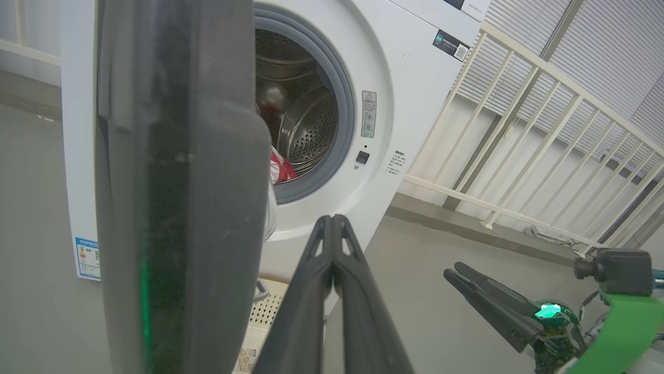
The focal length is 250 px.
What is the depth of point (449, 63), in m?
0.410
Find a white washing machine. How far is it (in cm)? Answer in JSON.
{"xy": [386, 45], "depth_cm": 38.6}
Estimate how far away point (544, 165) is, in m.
1.616
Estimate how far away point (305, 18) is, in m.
0.371
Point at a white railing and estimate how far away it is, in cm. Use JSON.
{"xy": [556, 221], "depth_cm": 184.6}
